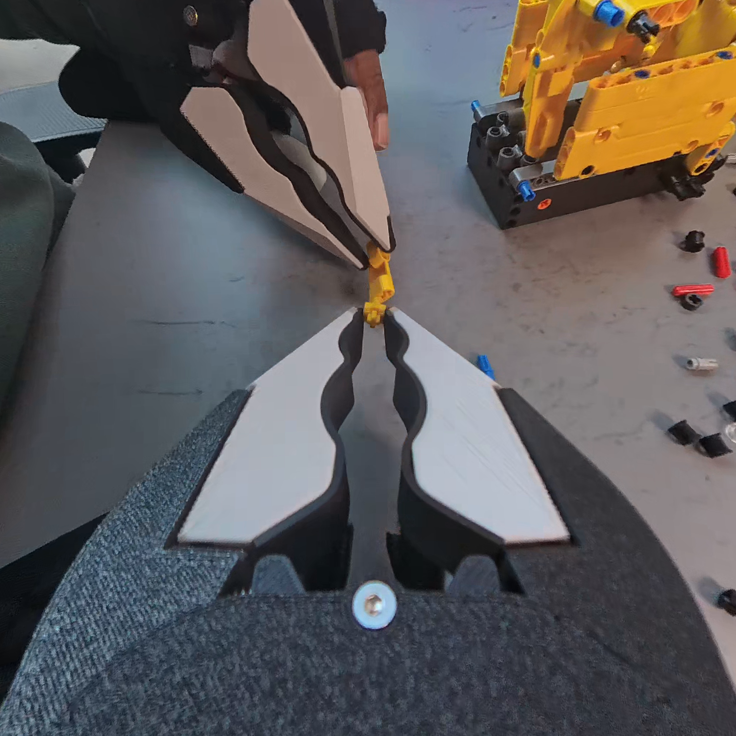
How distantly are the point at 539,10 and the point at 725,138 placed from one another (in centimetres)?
10.0

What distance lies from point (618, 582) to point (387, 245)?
14.9cm

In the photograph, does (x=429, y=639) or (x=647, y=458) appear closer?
(x=429, y=639)

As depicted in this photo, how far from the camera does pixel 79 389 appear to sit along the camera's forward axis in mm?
193

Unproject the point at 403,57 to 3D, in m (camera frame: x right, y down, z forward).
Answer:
(0.026, -0.225, 0.274)

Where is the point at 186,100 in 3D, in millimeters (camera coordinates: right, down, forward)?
(-76, -112, 162)

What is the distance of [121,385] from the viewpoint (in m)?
0.191

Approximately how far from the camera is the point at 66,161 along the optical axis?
40.9 centimetres

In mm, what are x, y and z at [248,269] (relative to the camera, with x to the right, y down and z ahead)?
(-64, -53, 211)

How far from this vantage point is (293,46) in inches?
5.49

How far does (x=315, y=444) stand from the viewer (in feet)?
0.266

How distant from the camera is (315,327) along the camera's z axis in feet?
0.633

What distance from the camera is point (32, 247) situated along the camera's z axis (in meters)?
0.201

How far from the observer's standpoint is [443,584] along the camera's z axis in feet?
0.473

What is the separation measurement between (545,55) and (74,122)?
0.445m

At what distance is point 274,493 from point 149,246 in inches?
8.21

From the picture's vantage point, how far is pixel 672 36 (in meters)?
0.172

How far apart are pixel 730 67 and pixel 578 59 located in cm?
5.6

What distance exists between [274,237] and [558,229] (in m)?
0.153

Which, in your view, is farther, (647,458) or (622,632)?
(647,458)
